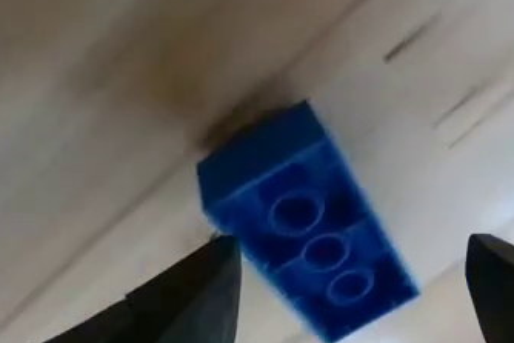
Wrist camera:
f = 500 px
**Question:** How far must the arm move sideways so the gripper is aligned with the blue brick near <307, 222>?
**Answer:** Close to 0.012m to the left.

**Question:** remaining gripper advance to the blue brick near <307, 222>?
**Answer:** The blue brick near <307, 222> is 0.012m ahead.

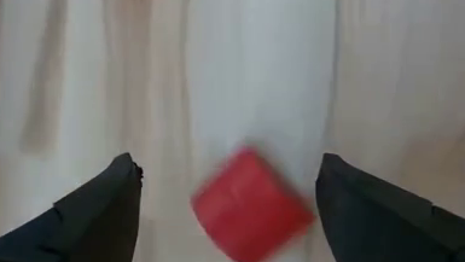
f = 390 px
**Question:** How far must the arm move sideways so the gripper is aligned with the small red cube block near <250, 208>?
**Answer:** Close to 0.008m to the right.

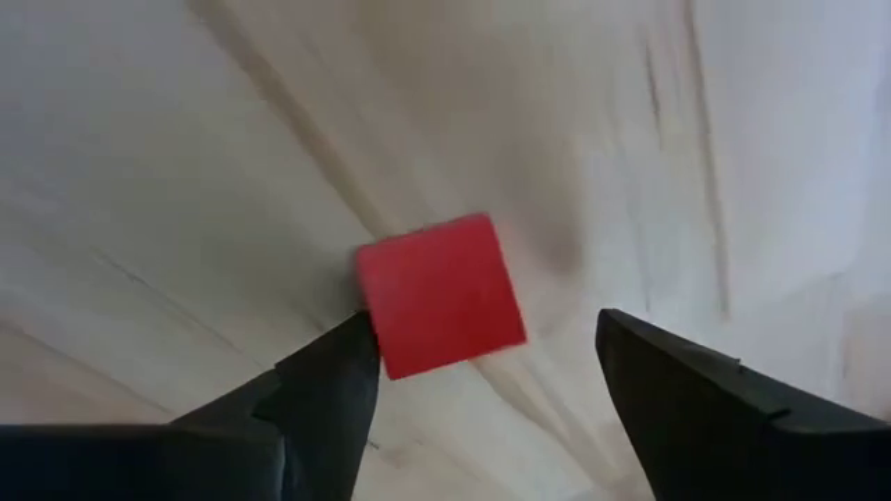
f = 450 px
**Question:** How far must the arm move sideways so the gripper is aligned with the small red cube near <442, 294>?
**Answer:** Close to 0.013m to the left.

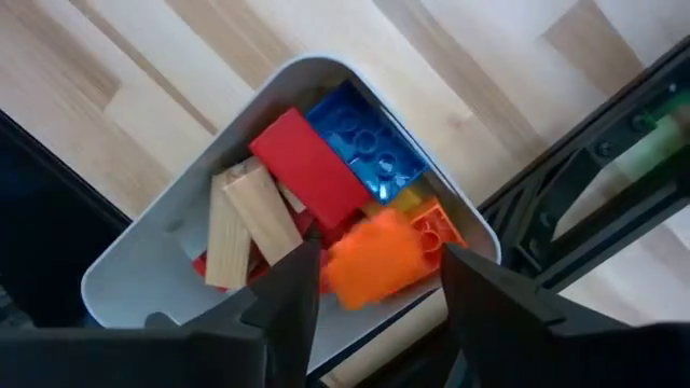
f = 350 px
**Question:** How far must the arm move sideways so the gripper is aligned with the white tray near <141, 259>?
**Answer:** Close to 0.141m to the left.

